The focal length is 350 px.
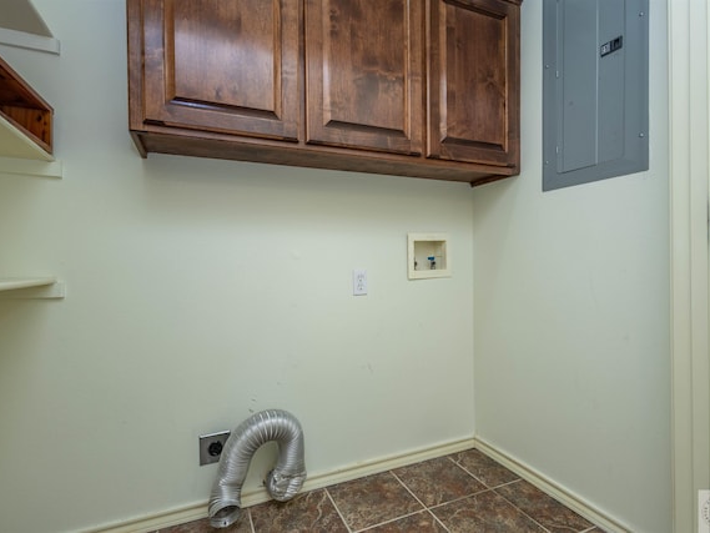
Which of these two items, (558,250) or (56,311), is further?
(558,250)

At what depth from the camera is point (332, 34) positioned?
1.21m

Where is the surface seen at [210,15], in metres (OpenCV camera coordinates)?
(-0.45, -0.77, 1.06)

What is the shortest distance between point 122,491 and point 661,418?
188 cm

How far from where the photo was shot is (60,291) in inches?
46.4

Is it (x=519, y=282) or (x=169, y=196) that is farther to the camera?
(x=519, y=282)

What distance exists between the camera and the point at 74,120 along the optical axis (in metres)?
1.18

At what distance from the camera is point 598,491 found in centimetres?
134

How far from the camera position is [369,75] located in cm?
127

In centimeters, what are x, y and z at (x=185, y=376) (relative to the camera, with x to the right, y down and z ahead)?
(-66, 43, 134)

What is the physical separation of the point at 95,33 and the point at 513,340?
2088 millimetres

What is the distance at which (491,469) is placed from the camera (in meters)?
1.68

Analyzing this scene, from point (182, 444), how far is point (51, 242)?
0.88 meters

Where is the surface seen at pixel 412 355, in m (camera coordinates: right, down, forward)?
(0.29, 0.44, 1.74)

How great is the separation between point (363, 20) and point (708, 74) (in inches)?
41.3

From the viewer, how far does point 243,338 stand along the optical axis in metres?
1.42

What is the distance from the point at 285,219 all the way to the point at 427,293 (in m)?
0.80

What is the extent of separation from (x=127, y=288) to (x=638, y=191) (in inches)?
71.5

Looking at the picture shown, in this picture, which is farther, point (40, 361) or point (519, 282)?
point (519, 282)

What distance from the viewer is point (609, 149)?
1.26 metres

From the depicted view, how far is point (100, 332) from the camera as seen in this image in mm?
1227
